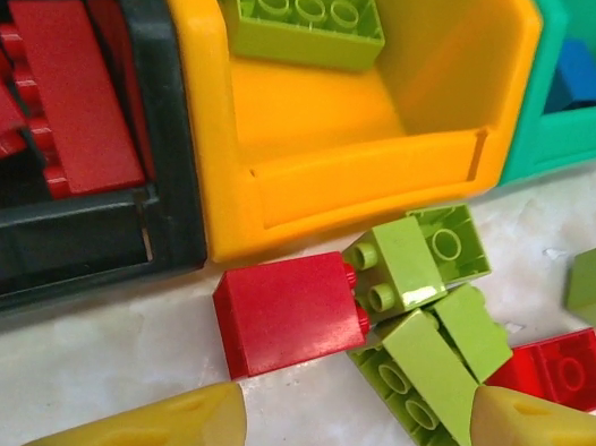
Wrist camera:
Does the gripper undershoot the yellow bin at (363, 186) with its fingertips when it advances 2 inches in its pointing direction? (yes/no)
Yes.
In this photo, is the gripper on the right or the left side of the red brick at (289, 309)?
right
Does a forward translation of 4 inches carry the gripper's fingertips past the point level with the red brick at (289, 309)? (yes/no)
Yes.
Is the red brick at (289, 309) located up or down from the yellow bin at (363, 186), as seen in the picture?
down
